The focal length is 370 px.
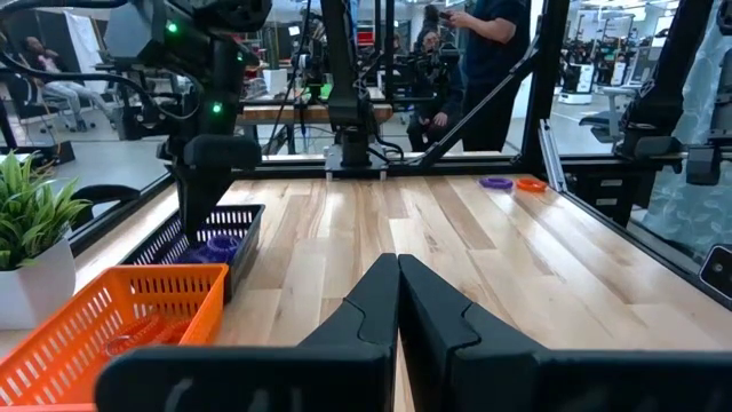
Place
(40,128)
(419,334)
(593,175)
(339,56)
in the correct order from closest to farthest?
(419,334), (339,56), (593,175), (40,128)

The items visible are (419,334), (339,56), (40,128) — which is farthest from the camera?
(40,128)

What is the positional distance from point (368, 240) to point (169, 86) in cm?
29.4

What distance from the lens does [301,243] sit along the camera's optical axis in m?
0.50

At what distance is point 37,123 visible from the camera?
10.315ft

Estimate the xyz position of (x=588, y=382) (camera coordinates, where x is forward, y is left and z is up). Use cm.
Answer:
(3.6, -2.1, -1.7)

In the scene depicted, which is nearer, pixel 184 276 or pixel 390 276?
pixel 390 276

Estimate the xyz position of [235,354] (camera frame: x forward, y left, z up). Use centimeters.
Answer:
(3.4, 1.3, -1.3)

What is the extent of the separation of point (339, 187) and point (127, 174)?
2640 mm

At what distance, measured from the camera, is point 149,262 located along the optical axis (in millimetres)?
410

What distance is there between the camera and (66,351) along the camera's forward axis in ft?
0.94

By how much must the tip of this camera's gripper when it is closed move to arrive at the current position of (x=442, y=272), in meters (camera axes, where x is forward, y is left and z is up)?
(0.321, -0.075, -0.054)

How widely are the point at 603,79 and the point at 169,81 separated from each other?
13.668 ft

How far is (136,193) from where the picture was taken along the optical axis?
63.5 cm

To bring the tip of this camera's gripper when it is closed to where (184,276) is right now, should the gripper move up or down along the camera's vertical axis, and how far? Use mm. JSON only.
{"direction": "down", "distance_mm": 42}

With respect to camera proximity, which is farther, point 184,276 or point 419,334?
point 184,276

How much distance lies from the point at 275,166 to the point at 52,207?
451mm

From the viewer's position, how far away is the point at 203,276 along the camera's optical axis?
1.116 feet

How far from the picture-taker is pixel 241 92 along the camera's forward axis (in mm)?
405

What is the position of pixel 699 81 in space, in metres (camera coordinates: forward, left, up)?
(1.354, -1.220, 0.472)

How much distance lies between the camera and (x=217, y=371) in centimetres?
3.5

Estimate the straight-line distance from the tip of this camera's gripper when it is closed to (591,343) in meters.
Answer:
0.30

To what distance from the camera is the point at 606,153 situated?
825 mm

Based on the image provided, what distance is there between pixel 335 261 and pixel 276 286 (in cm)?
8.1

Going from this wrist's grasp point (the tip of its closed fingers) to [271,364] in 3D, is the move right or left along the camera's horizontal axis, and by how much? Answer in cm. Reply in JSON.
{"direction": "left", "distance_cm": 1.9}

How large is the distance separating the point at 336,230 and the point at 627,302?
1.173ft
